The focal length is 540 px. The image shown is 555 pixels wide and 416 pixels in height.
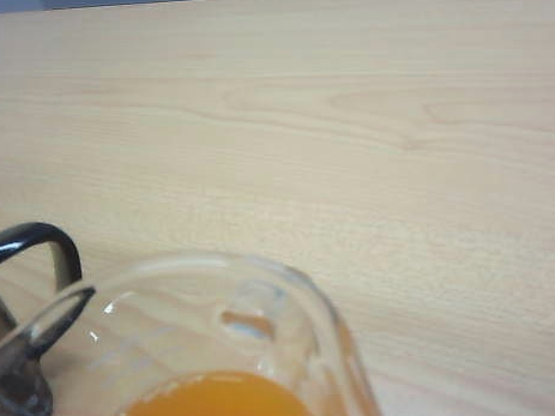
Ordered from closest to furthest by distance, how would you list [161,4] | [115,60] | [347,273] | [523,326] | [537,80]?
[523,326] → [347,273] → [537,80] → [115,60] → [161,4]

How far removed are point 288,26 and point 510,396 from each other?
12.52 inches

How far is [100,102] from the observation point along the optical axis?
34.3 centimetres

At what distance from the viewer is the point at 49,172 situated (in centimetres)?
27.6

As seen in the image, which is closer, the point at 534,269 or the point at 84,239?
the point at 534,269

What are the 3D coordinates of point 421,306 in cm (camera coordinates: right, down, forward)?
(4.1, 2.8, 15.8)

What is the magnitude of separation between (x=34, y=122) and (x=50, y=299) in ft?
0.608

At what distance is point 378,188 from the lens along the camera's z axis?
21.0 centimetres

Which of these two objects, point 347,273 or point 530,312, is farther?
point 347,273

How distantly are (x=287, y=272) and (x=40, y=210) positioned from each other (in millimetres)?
130

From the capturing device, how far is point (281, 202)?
21.5 centimetres

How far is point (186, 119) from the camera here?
0.297m

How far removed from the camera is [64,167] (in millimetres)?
277

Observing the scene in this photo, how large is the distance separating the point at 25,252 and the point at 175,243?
0.066m

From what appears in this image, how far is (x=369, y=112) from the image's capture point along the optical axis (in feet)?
0.862

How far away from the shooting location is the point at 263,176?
9.19 inches

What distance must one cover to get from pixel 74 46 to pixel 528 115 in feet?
1.221

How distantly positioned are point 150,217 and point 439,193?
0.114m

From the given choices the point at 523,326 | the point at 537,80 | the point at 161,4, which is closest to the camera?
the point at 523,326

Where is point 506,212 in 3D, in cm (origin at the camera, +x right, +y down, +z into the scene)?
(7.6, 0.2, 18.5)

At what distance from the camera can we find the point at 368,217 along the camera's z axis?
0.644 ft

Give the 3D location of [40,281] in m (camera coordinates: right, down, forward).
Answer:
(-0.089, 0.027, 0.202)
